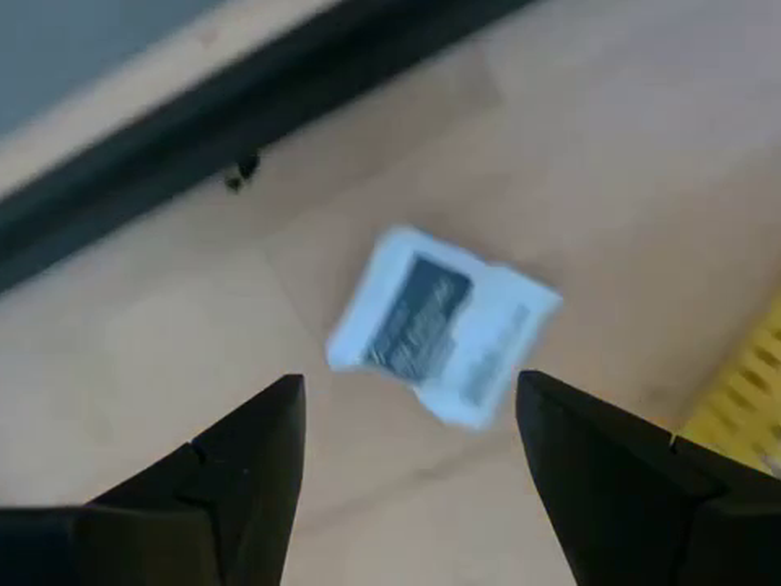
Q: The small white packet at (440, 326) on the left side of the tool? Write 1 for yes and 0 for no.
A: 0
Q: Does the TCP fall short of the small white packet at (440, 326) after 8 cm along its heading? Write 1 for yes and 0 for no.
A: 0
